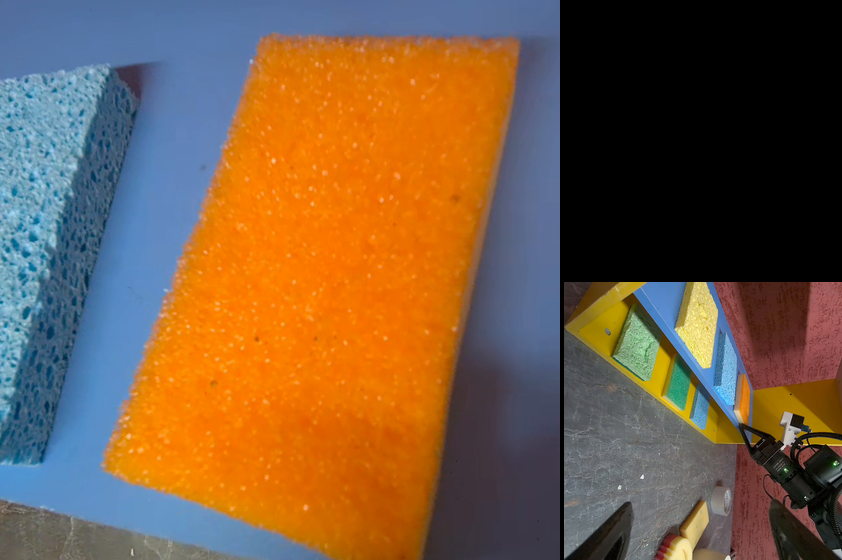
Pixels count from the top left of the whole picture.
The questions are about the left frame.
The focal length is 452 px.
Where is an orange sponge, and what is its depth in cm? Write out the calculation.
Location: (316, 291)
Opposite edges: (259, 527), (355, 38)
Span in pixels = √((355 − 259)² + (527 − 38)²) = 498 px
True span ≈ 11.0 cm
Distance = focal length × true span ÷ span in pixels = 452 × 11.0 ÷ 498 = 10.0 cm
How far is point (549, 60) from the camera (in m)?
0.13
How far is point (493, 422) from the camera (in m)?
0.10
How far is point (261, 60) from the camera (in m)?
0.12
